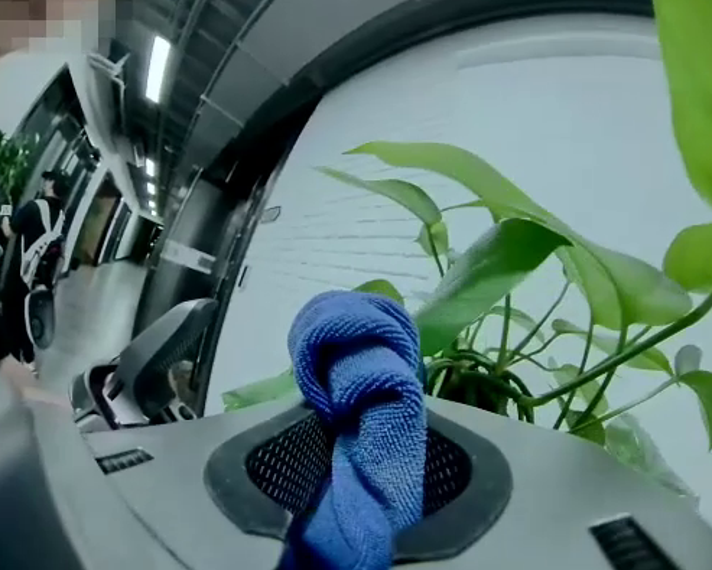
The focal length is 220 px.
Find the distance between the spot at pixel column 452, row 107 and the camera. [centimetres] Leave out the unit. 75.4
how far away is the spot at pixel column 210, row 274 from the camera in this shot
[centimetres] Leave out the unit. 303.1
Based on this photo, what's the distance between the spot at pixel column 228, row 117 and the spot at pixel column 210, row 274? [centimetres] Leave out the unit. 223.8
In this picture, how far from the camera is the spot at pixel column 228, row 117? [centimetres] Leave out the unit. 211.4
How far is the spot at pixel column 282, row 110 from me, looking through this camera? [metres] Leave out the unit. 2.216
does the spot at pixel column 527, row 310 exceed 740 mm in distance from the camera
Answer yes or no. No.
